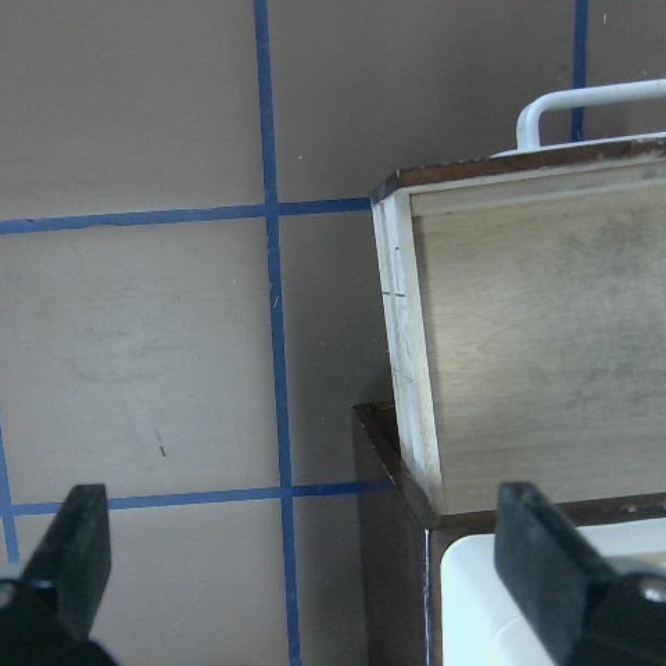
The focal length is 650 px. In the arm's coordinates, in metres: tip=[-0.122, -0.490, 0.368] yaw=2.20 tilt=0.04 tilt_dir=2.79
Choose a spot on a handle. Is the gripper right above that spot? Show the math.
Handle: at (532, 121)
Going straight down, the gripper lands at: (265, 295)
Error right in the image ≈ 0.147 m
Error up in the image ≈ 0.113 m
Image right, in the arm's axes = (cos(yaw), sin(yaw)) = (cos(2.20), sin(2.20)) = (-0.589, 0.808)
Image up, in the arm's axes = (-sin(yaw), cos(yaw)) = (-0.808, -0.589)
Move = error right × image right + error up × image up = 0.147 × (-0.589, 0.808) + 0.113 × (-0.808, -0.589) = (-0.178, 0.052) m
New position = tip + move = (-0.122, -0.490) + (-0.178, 0.052) = (-0.300, -0.438) m
Length of the move = √((-0.178)² + 0.052²) = 0.185 m
Lined up (within 0.02 m)? 0.185 ≥ 0.02, so no
